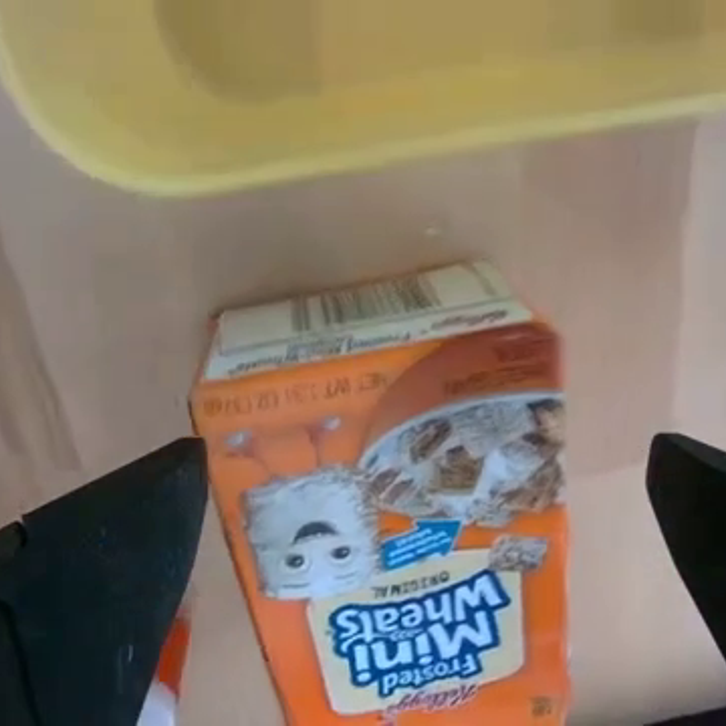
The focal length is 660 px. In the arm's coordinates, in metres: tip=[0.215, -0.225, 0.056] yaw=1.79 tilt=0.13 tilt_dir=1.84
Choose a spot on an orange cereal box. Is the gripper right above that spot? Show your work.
Orange cereal box: at (386, 503)
Going straight down, the gripper lands at: (418, 413)
Error right in the picture ≈ -0.006 m
Error up in the picture ≈ -0.021 m
Picture right, in the arm's axes = (cos(yaw), sin(yaw)) = (cos(1.79), sin(1.79)) = (-0.217, 0.976)
Picture up, in the arm's axes = (-sin(yaw), cos(yaw)) = (-0.976, -0.217)
Move = error right · picture right + error up · picture up = -0.006 · (-0.217, 0.976) + (-0.021) · (-0.976, -0.217) = (0.022, -0.001) m
New position = tip + move = (0.215, -0.225) + (0.022, -0.001) = (0.237, -0.226) m
Distance to move = √(0.022² + (-0.001)²) = 0.022 m
Lined up (within 0.02 m)? 0.022 ≥ 0.02, so no
